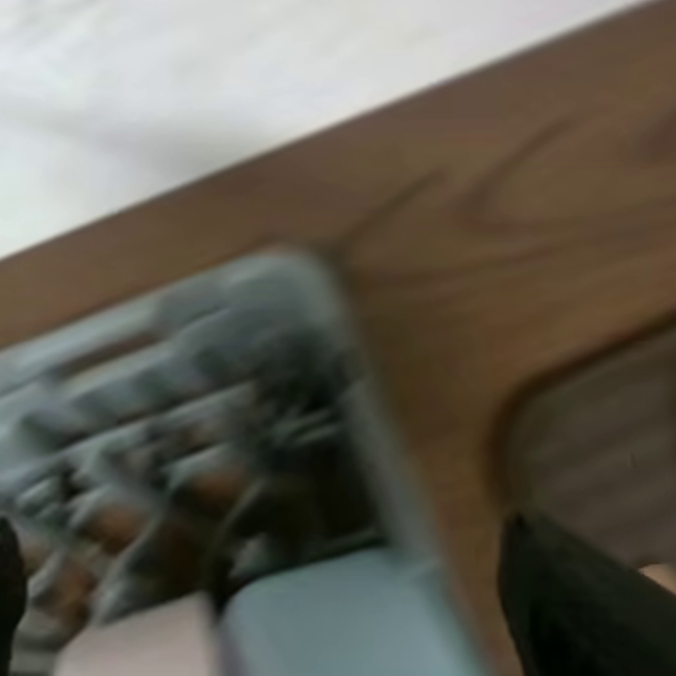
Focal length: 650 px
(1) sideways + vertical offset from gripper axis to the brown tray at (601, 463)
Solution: 157 millimetres to the right and 112 millimetres down
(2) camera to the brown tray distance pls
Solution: 286 millimetres
